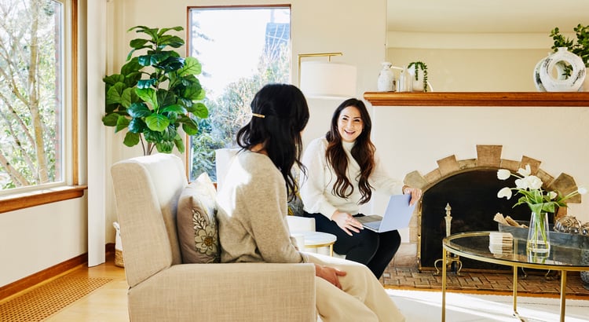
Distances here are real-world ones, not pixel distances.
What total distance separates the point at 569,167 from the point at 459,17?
4.77ft

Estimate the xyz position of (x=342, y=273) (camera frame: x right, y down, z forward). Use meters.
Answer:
(0.18, 0.42, 1.96)

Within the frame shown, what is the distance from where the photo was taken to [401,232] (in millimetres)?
4199

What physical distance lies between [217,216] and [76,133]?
8.79 ft

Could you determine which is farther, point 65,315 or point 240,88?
point 240,88

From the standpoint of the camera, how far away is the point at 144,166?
68.3 inches

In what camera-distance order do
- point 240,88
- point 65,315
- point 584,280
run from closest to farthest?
1. point 65,315
2. point 584,280
3. point 240,88

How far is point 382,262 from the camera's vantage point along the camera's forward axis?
293 cm

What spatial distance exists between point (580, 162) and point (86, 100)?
3904 millimetres

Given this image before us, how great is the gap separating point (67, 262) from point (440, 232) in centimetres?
289

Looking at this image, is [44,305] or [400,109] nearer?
[44,305]

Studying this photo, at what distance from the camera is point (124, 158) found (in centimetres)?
459

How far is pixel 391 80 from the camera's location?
4.14 metres

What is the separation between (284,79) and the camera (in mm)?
4566

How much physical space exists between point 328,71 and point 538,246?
1.84 metres

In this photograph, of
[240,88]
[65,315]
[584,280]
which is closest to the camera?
[65,315]

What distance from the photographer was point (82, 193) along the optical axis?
414 cm

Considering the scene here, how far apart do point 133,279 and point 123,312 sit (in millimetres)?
1496

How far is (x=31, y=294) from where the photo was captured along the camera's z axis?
3.34 meters

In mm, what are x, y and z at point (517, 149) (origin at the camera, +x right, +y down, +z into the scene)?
(1748, -89, 4098)

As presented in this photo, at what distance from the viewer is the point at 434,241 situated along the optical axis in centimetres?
421

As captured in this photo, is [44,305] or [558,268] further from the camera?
[44,305]

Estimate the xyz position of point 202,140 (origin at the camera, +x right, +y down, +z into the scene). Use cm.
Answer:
(-82, -18, 464)
